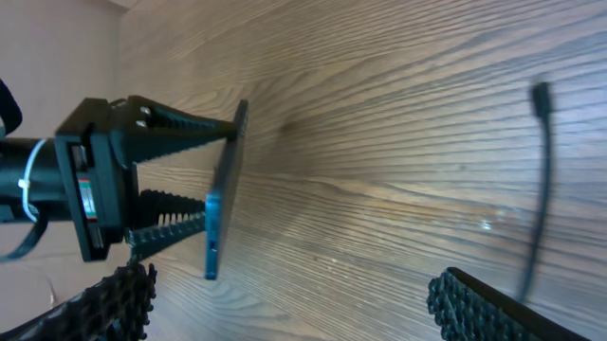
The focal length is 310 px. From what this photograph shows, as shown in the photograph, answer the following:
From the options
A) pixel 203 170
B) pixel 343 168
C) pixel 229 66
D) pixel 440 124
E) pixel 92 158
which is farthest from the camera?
pixel 203 170

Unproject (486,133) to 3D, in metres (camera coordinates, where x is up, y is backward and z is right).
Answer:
(0.027, -0.230, 0.139)

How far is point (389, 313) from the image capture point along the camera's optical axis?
0.277 meters

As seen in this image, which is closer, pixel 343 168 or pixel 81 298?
pixel 81 298

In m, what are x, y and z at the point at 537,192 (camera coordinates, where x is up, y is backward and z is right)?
(-0.016, -0.208, 0.162)

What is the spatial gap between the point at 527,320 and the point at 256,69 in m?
0.399

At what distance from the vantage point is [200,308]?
0.484 m

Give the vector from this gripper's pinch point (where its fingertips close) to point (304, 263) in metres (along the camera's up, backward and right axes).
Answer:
(-0.071, -0.250, 0.005)

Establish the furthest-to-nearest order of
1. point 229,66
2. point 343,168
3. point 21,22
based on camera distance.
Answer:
point 21,22 → point 229,66 → point 343,168

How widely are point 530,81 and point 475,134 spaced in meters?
0.048

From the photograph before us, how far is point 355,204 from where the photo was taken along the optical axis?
303 millimetres

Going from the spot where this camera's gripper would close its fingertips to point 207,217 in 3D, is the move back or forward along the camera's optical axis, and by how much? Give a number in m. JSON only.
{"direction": "forward", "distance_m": 0.078}

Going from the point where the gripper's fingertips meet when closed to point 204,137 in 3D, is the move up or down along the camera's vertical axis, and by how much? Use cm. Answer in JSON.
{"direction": "up", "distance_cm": 5.6}

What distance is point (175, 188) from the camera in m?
0.549

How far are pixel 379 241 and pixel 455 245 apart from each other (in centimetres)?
6.6

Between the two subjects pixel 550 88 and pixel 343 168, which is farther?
pixel 343 168

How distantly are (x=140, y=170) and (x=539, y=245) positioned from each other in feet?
2.221

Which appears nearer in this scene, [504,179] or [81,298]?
[81,298]

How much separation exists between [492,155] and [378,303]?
16.2cm

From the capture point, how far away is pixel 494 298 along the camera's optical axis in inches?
2.84

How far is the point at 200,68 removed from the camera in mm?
508

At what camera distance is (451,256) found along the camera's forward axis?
243mm

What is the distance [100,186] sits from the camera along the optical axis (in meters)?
0.183

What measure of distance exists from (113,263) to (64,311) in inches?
30.94

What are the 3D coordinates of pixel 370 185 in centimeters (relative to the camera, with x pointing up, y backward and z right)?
(-1.5, -29.3, 6.6)

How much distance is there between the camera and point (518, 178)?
0.215m

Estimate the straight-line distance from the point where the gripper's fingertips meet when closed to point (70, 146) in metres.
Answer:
0.157
